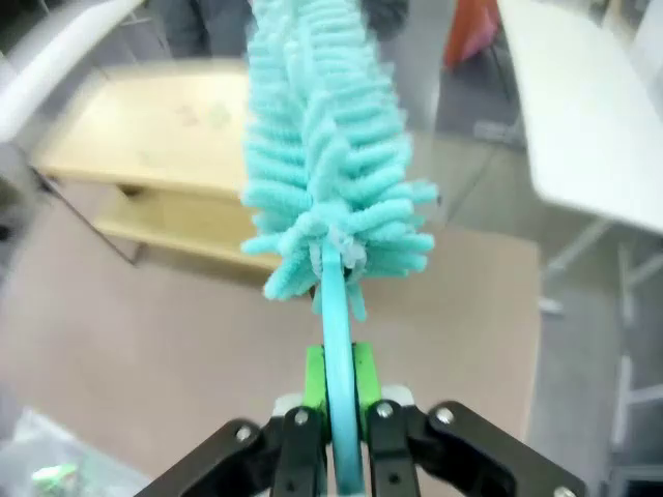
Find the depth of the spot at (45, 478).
532 millimetres

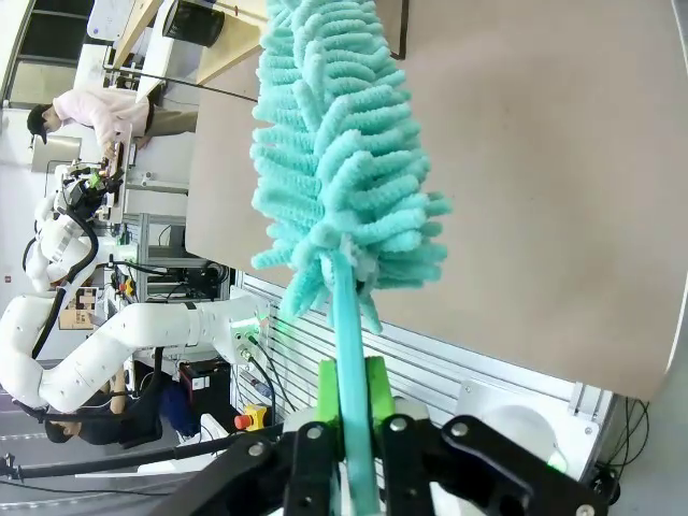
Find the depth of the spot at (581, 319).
356 millimetres

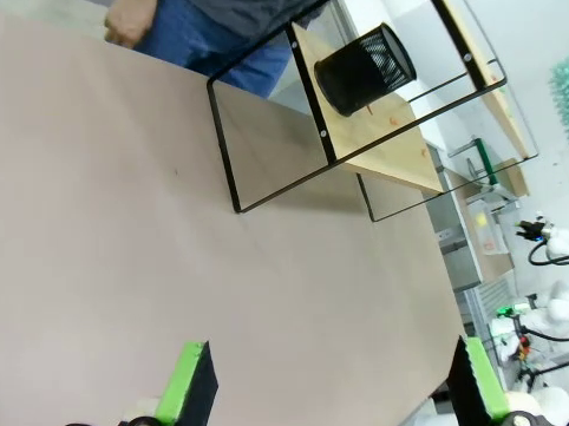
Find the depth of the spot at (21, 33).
409 millimetres

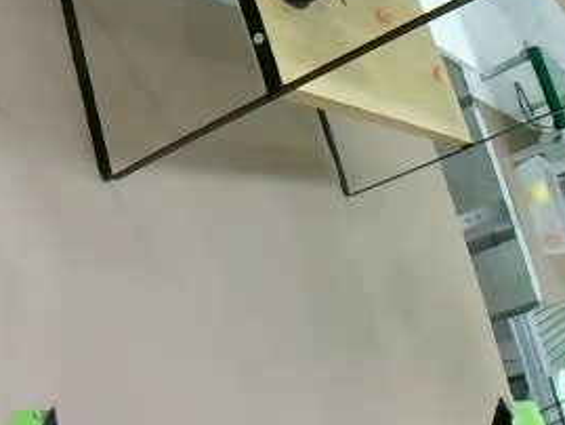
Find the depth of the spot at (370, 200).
1023 millimetres

